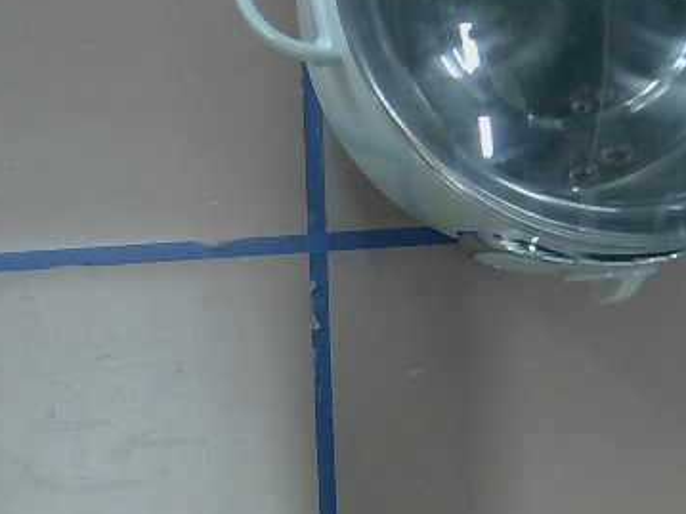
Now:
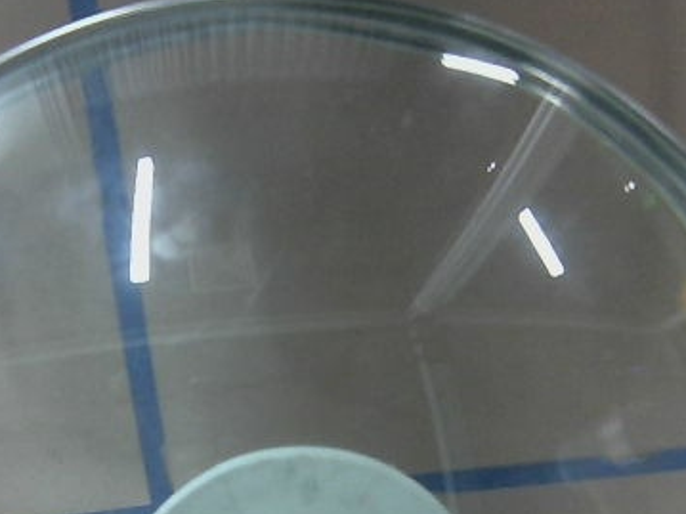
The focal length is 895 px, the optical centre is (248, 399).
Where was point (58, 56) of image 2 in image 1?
out of view
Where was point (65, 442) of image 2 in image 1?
out of view
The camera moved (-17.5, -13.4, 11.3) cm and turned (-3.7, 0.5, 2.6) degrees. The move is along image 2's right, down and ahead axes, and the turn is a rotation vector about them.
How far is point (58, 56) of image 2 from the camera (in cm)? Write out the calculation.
Same point in image 1: out of view, so can't triangulate
Depth ≈ 19.0 cm
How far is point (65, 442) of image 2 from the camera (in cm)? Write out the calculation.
Same point in image 1: out of view, so can't triangulate
Depth ≈ 34.7 cm
